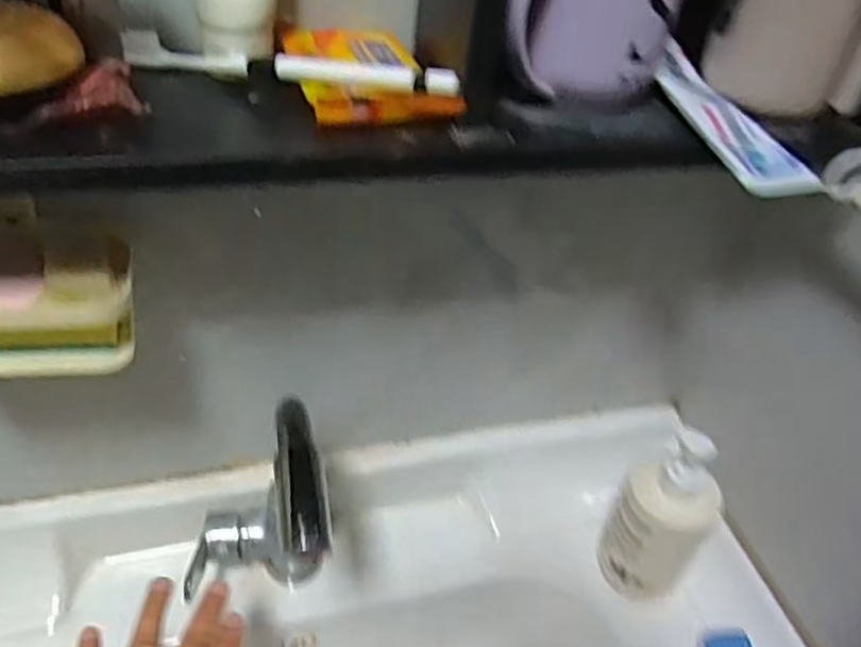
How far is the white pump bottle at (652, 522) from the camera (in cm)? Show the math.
Edges: (713, 443), (611, 587)
Real size ≈ 15.1 cm
Size in pixels = √((713 − 611)² + (587 − 443)²) = 176 px
Focal length ≈ 720 px
Distance = focal length × real size ÷ size in pixels = 720 × 15.1 ÷ 176 = 61.8 cm
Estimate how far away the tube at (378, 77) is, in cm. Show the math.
Edges: (273, 67), (460, 84)
Real size ≈ 9.4 cm
Size in pixels = √((460 − 273)² + (84 − 67)²) = 188 px
Distance = focal length × real size ÷ size in pixels = 720 × 9.4 ÷ 188 = 36.0 cm
